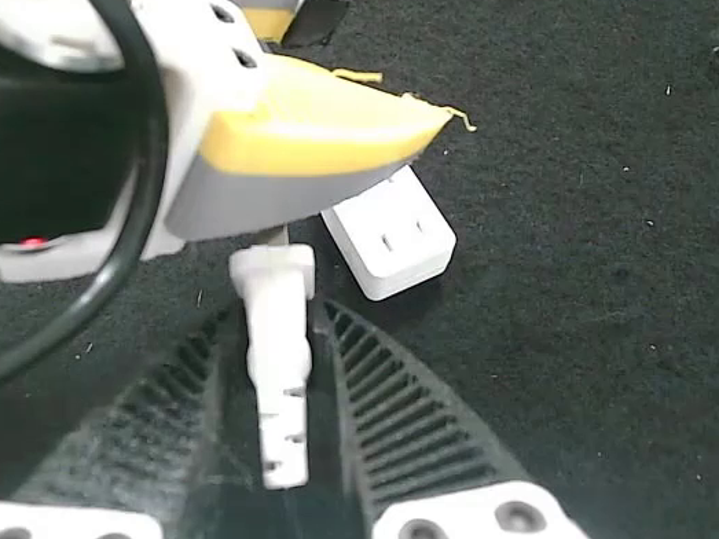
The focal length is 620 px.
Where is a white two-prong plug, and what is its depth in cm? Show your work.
Location: (396, 242)
Edge pixels: (346, 262), (439, 211)
Size in pixels = sqrt((439 - 346)**2 + (262 - 211)**2) = 106 px
Physical size ~ 3.3 cm
Depth = focal length * physical size / size in pixels = 620 * 3.3 / 106 = 19.3 cm
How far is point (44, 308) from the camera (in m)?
0.193
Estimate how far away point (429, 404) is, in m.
0.098
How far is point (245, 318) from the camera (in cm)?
11.8
